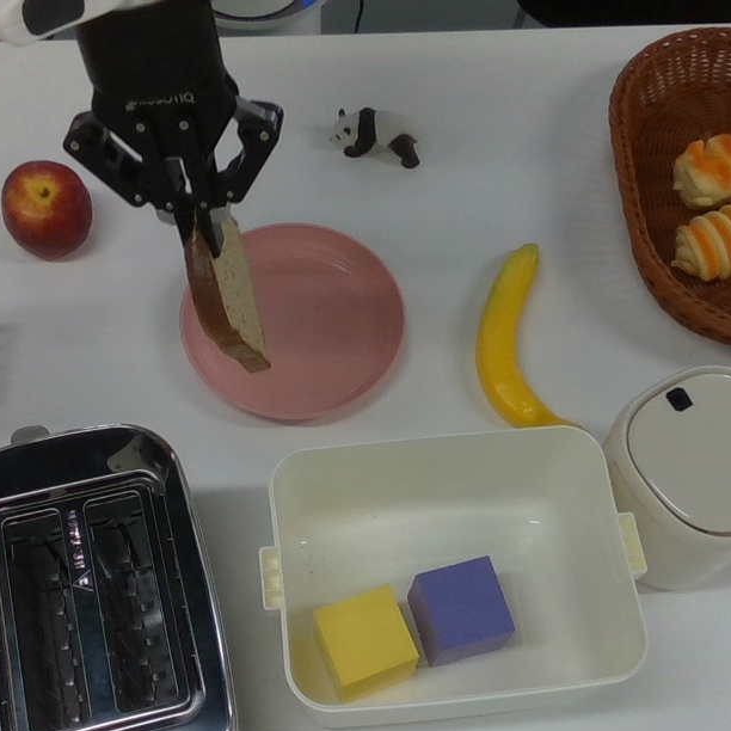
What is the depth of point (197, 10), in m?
0.55
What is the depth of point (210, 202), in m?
0.65
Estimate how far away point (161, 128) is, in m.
0.61
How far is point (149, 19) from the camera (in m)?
0.54
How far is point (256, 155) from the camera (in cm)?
61.8
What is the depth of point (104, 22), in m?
0.54
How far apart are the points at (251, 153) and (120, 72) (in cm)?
9.2
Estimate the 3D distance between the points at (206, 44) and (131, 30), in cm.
4.4
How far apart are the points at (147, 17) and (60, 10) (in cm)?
5.2
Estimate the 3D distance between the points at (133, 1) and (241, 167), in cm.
12.6
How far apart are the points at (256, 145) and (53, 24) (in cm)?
14.2
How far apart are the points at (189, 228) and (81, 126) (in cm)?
9.0
